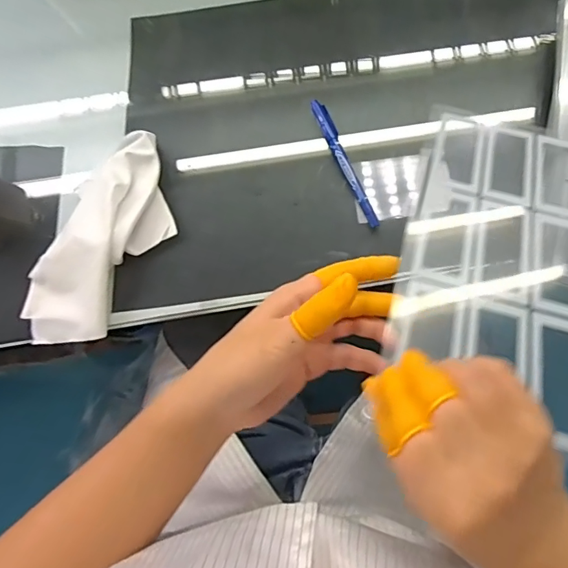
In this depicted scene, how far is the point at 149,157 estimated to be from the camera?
0.448 meters

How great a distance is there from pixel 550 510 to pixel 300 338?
159 millimetres

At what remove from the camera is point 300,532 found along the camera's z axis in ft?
0.969

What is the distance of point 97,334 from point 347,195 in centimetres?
24.9

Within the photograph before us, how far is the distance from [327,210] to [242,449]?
211mm

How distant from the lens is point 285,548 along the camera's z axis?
286 mm

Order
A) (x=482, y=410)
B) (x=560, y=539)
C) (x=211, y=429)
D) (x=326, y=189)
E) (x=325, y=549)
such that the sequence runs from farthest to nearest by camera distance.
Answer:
(x=326, y=189) → (x=211, y=429) → (x=325, y=549) → (x=560, y=539) → (x=482, y=410)

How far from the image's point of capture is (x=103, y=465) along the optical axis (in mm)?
344

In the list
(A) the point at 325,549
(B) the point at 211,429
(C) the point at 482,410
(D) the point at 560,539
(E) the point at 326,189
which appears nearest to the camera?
(C) the point at 482,410

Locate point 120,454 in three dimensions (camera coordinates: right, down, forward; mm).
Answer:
(-94, 99, 339)

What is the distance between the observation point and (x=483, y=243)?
1097 millimetres

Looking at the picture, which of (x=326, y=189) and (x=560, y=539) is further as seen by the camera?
(x=326, y=189)

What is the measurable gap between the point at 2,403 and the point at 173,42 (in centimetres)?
134.0

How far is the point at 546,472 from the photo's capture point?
22.6 cm

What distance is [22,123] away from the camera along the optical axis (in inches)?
46.37

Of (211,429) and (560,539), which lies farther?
(211,429)

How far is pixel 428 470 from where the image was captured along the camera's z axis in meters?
0.221

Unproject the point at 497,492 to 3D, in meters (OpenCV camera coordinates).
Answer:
(0.097, 0.090, 0.208)

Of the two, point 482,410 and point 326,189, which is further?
point 326,189

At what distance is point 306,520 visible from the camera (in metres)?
0.304

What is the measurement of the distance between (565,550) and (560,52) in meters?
0.395

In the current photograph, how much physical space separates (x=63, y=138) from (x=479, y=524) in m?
1.310

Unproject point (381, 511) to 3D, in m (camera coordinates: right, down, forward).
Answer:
(0.080, 0.166, 0.374)
